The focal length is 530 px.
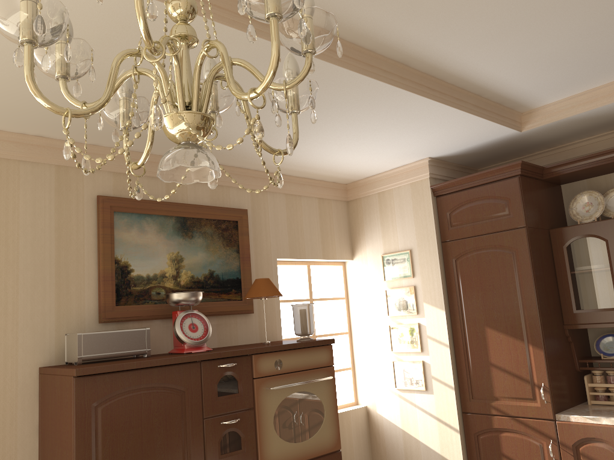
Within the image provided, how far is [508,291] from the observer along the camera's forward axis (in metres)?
3.26

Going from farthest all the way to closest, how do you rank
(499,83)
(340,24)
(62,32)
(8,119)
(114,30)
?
(499,83) > (8,119) > (340,24) > (114,30) > (62,32)

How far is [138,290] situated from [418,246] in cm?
189

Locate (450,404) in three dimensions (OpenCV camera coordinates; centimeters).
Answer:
(93, 114, 347)

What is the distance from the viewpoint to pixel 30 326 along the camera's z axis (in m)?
2.58

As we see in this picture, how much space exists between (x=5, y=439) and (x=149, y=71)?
2270mm

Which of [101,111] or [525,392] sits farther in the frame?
[525,392]

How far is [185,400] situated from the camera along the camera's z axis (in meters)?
2.54

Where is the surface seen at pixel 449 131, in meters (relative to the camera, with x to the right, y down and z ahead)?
(0.84, -0.58, 3.15)

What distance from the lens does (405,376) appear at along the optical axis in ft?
12.3

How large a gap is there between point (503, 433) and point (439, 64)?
2220 millimetres

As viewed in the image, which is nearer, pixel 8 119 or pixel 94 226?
pixel 8 119

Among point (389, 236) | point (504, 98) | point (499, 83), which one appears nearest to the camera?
point (499, 83)

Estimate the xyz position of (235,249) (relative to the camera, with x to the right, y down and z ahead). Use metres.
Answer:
(-0.46, 0.13, 3.43)

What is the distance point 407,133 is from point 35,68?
196cm

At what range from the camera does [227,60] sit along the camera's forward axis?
77cm

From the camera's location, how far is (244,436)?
8.88 feet

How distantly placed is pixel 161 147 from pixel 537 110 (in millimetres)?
2210

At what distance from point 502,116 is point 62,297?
2.61m

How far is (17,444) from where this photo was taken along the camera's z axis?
246cm

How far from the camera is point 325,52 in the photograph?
84.8 inches

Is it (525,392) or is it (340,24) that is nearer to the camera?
(340,24)

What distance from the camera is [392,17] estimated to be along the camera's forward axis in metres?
2.07
